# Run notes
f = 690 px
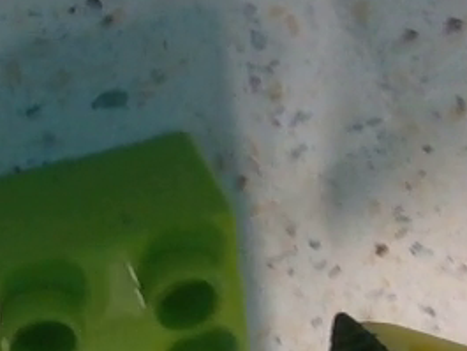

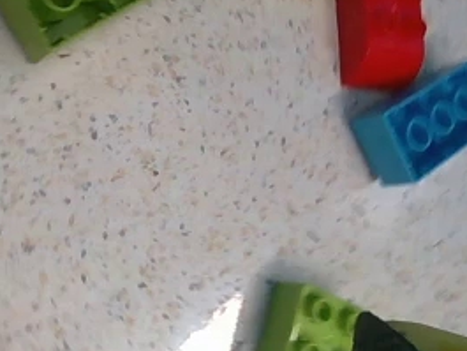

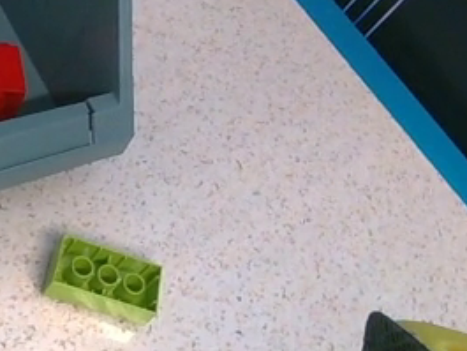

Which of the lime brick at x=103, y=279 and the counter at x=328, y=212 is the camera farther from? The counter is deeper.
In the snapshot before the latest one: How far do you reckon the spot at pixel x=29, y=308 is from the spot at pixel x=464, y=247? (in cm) It's about 20.0 cm.
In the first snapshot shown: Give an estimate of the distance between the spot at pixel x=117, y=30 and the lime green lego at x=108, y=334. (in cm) Roughly 3.6 cm in a straight line.
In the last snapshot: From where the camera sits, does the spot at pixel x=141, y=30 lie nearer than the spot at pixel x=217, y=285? No
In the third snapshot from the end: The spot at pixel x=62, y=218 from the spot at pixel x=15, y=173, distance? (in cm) Straight line: 1.3 cm.
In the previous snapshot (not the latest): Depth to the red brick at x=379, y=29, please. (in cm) The depth is 29.1 cm.
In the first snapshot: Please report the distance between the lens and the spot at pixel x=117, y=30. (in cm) Approximately 8.2 cm.
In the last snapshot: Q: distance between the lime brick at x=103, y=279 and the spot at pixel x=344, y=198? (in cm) Around 23.4 cm, point to point.
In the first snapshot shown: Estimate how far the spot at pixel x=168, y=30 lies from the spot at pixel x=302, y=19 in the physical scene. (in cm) approx 1.8 cm
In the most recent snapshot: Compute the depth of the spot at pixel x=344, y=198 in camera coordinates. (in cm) 56.6 cm.
